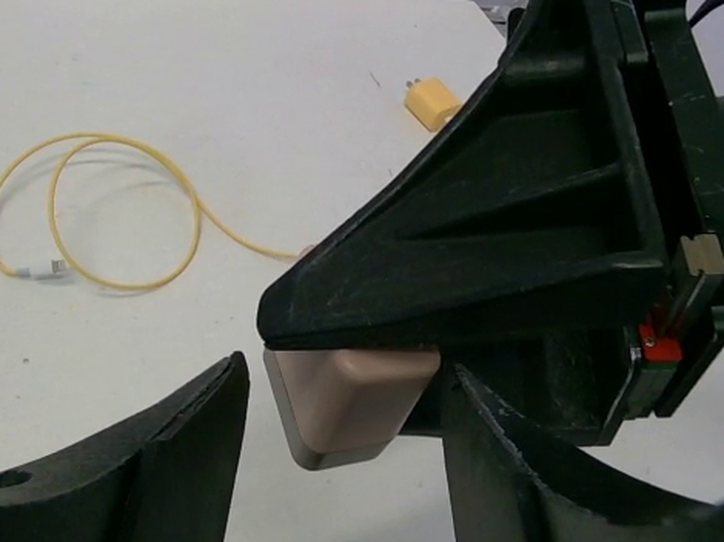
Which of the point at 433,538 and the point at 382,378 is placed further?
the point at 433,538

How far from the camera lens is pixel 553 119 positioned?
0.139m

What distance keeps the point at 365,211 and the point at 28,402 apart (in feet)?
0.922

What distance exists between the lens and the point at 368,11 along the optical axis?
2.337ft

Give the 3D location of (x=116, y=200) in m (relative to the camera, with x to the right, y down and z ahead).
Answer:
(-0.174, -0.049, 0.431)

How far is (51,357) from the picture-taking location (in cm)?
34.7

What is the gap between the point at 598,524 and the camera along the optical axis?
2.01 inches

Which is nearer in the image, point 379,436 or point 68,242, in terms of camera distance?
point 379,436

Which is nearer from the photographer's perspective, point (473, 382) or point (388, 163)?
point (473, 382)

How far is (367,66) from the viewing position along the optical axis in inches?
25.32

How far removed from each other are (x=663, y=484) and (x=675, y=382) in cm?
36.7

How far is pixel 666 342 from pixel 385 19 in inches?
26.21

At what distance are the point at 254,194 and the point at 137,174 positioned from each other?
87mm

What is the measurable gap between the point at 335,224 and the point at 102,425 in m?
0.234

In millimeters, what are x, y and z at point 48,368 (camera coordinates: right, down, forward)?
(-180, 56, 343)

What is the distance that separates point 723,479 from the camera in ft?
1.524

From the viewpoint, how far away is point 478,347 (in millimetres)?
175

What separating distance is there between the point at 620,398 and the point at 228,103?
0.463 meters

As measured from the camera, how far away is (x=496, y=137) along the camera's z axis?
139 mm

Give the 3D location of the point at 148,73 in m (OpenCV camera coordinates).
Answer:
(-0.182, -0.168, 0.522)

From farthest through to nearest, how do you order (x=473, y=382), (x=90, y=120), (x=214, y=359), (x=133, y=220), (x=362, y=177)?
(x=362, y=177) > (x=90, y=120) > (x=133, y=220) > (x=214, y=359) > (x=473, y=382)

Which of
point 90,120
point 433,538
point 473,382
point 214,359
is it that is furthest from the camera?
point 90,120

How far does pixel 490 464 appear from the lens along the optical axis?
0.295ft
